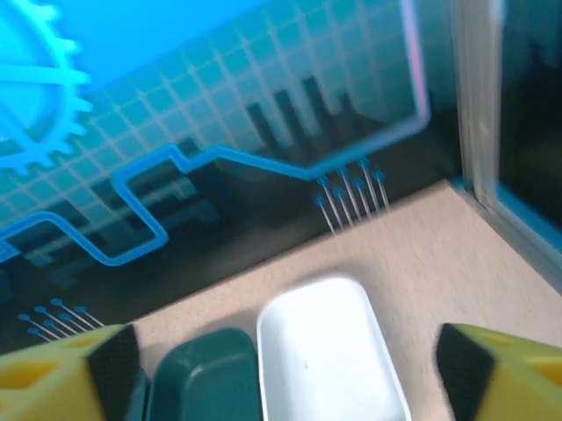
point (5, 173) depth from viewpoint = 476 mm
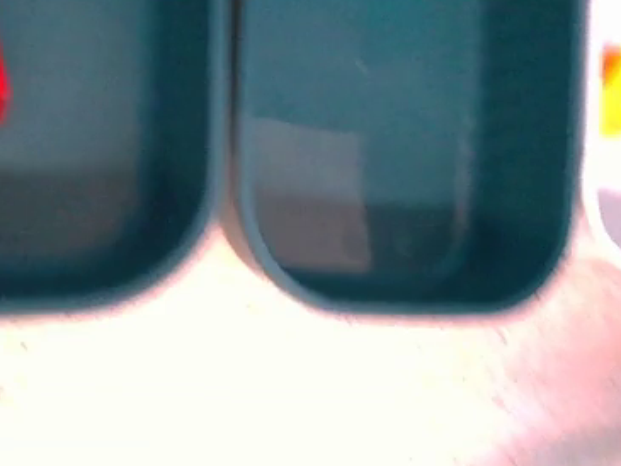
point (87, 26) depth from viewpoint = 278 mm
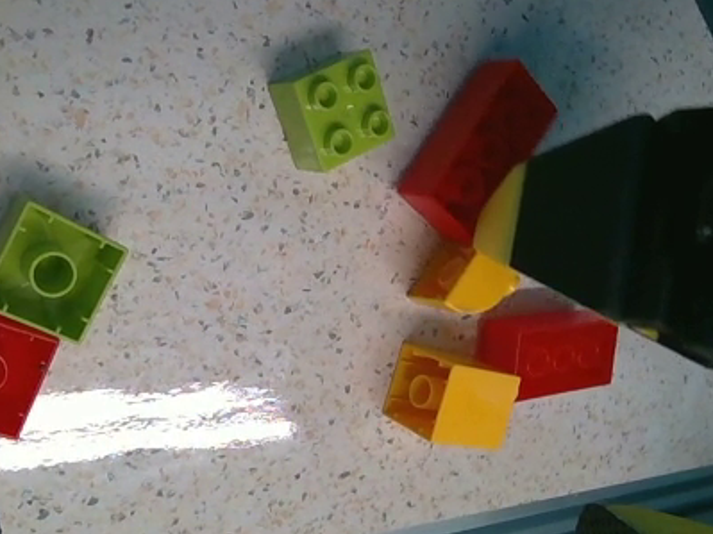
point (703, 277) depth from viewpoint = 200 mm
